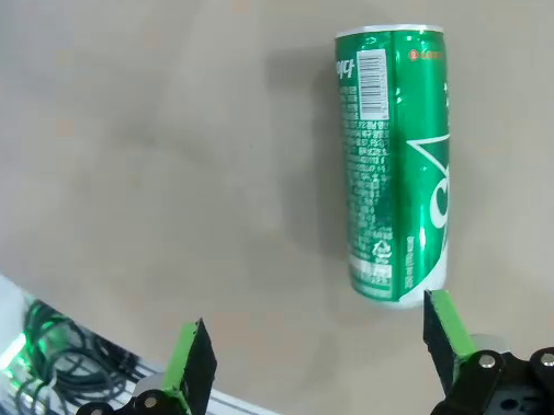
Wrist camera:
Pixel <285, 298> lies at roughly 10 inches from the camera.
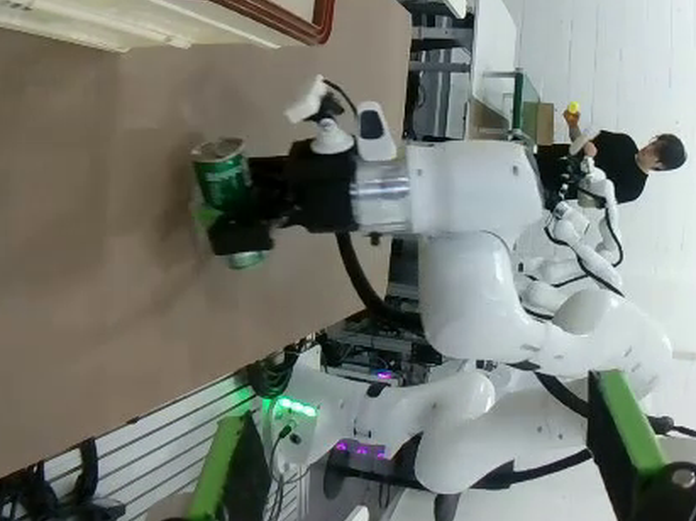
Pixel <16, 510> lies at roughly 22 inches from the camera.
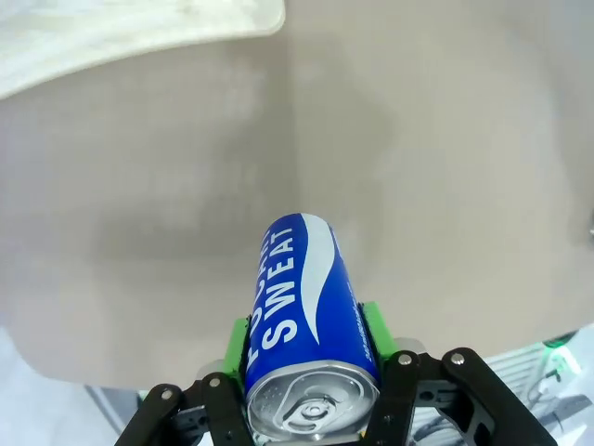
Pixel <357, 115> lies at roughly 9 inches from the camera.
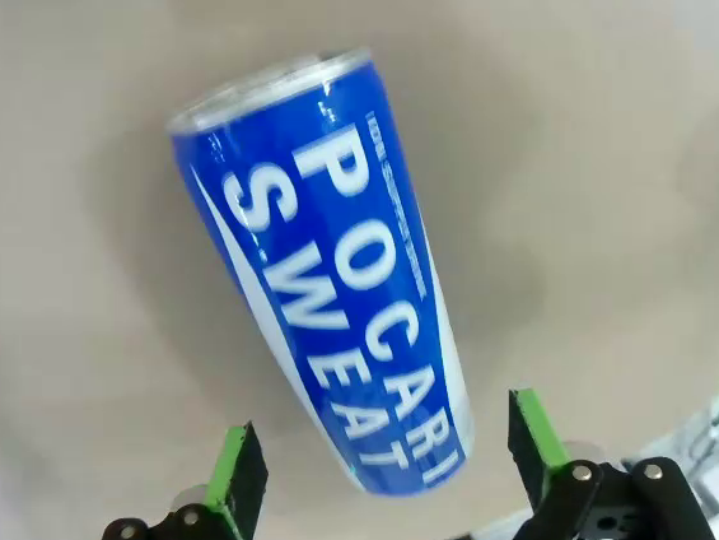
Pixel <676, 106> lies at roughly 6 inches from the camera.
